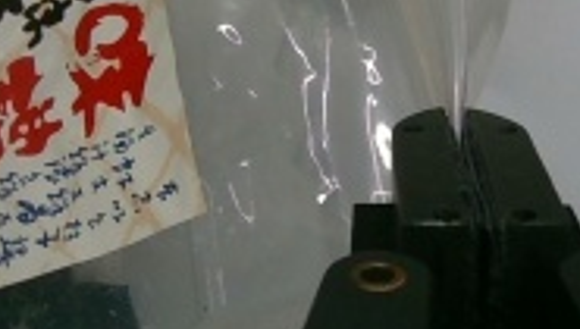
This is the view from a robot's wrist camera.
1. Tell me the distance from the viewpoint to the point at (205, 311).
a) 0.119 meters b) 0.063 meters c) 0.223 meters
c)
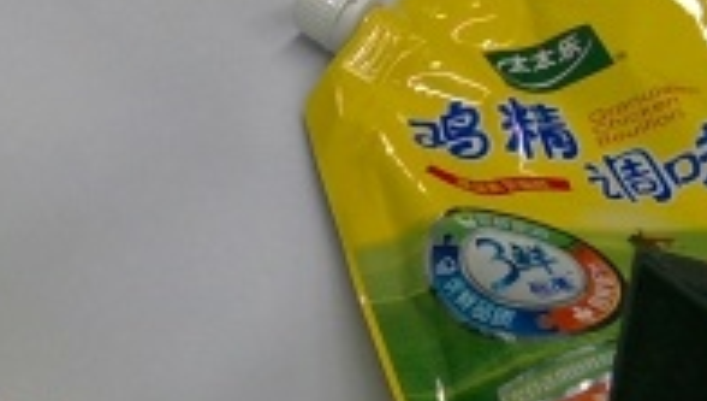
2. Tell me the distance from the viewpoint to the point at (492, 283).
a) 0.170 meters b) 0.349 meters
a)
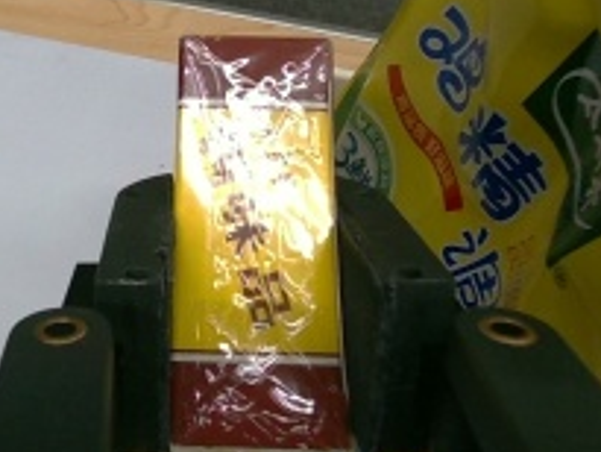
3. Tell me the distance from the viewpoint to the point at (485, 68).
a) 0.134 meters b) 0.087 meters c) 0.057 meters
a)
